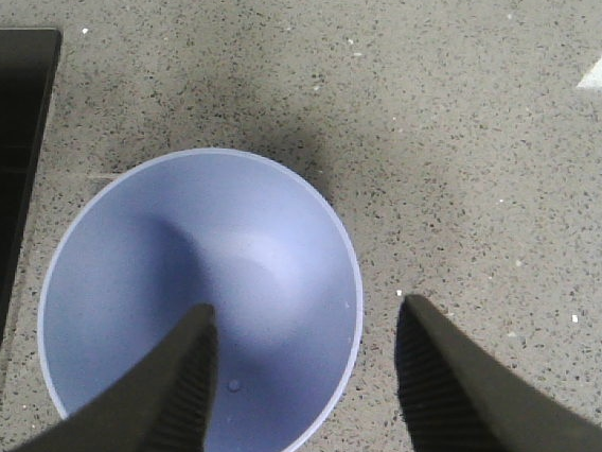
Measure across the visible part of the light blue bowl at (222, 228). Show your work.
Real size ≈ 14.5 cm
Opposite edges: (55, 253), (357, 347)
Apparent size = sqrt((357 - 55)^2 + (347 - 253)^2) = 316 px
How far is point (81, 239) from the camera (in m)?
0.251
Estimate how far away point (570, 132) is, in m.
0.322
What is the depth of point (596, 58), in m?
0.335
